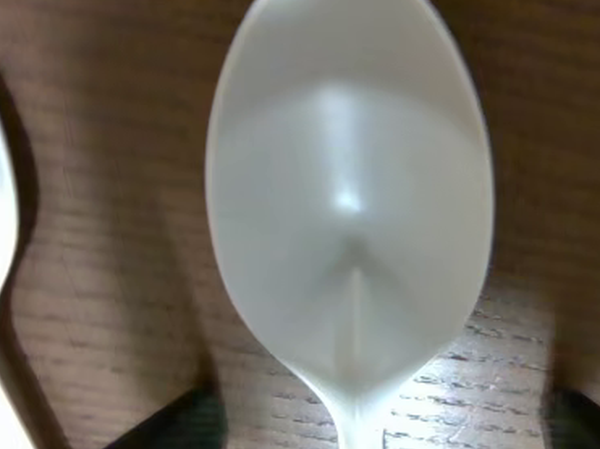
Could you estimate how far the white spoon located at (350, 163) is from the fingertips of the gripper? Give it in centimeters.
~4.9 centimeters.
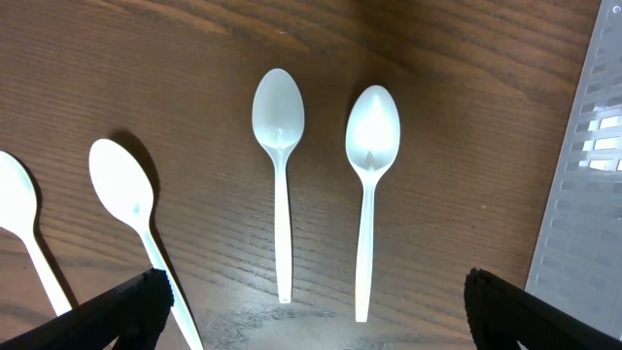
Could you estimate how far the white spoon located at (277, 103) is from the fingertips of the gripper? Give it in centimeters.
~15.5 centimeters.
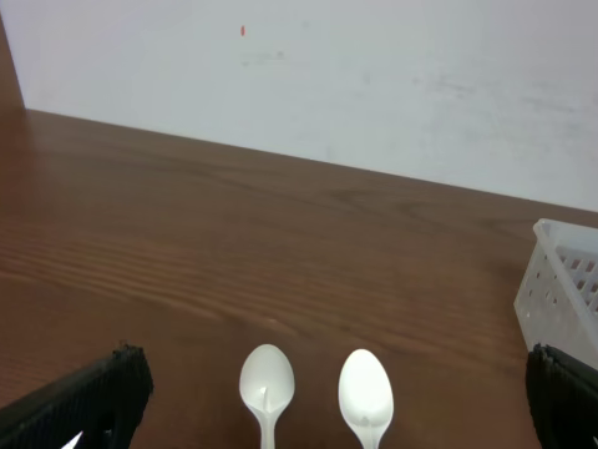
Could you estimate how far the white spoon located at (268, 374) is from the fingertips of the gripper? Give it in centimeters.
~20.2 centimeters.
